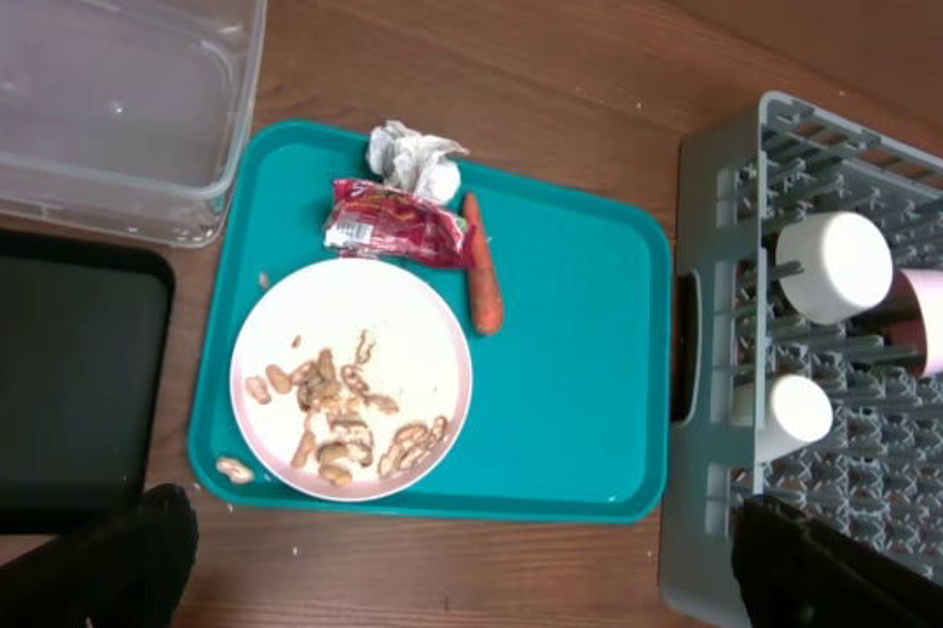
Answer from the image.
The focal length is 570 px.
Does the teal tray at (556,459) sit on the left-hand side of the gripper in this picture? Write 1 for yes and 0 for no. 0
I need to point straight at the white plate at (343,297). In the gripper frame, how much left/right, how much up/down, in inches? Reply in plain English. To line the gripper up with the white plate at (343,297) in its own frame, it should move 3.9 in left and 4.5 in down.
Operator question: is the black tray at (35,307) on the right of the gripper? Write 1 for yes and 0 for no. 0
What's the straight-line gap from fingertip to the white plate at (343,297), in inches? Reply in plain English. The white plate at (343,297) is located 14.7 in from the end effector's fingertips.
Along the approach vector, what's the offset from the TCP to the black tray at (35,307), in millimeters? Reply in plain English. To be level with the black tray at (35,307), the gripper must still advance 280 mm.
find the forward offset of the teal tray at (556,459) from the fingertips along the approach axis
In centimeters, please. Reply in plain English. The axial distance from the jaws to the teal tray at (556,459) is 33.0 cm.
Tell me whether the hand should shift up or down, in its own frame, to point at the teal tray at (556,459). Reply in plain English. To aim directly at the teal tray at (556,459), the end effector must shift, in its own frame, down.
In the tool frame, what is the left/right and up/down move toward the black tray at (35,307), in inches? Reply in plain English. The in-plane displacement from the gripper axis to the black tray at (35,307) amounts to 11.8 in left and 3.7 in down.
